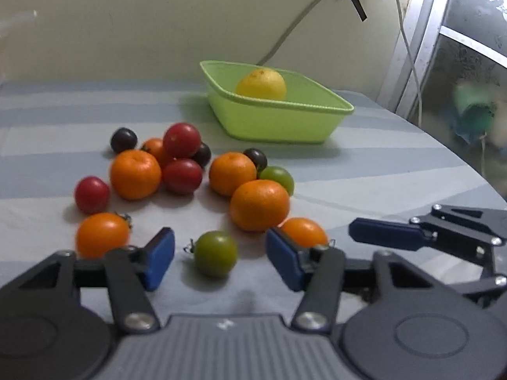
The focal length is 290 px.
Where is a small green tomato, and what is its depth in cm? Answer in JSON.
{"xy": [216, 253], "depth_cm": 15.8}
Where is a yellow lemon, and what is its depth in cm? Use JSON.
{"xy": [261, 84], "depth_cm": 33.9}
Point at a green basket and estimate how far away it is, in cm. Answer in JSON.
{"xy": [297, 124], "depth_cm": 30.9}
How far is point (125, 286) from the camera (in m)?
0.074
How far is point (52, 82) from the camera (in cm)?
39.8
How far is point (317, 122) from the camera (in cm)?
31.3
